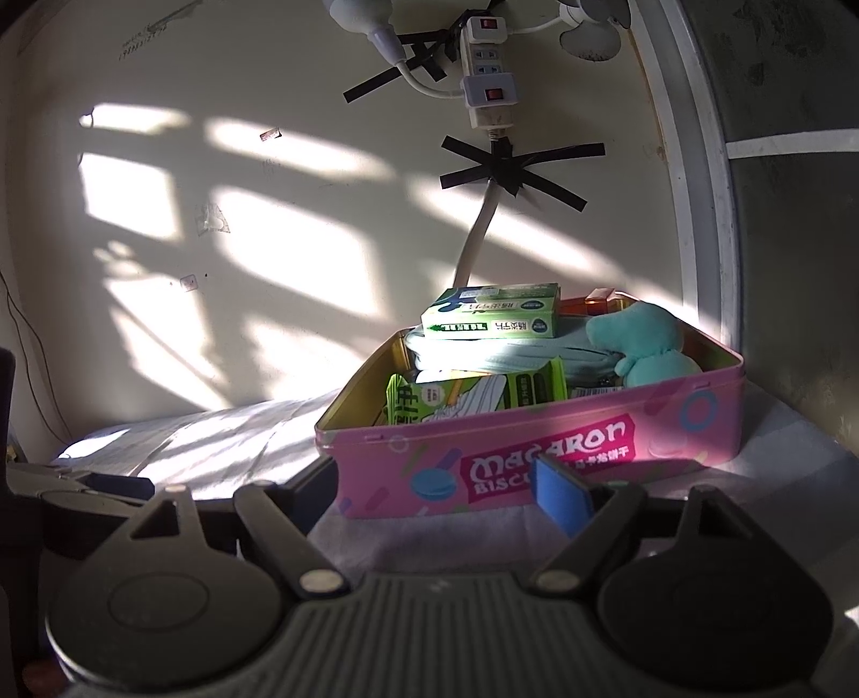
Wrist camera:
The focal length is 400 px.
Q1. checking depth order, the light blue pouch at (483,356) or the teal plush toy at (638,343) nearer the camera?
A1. The teal plush toy is closest.

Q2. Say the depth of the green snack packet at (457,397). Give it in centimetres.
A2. The camera is 28.6 cm from the green snack packet at (457,397).

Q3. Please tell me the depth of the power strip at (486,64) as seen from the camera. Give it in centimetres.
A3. Looks like 39.4 cm.

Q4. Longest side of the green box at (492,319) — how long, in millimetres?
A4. 130 mm.

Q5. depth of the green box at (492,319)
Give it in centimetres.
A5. The depth is 35.9 cm.

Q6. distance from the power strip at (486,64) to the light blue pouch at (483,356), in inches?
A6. Around 14.8 in, point to point.

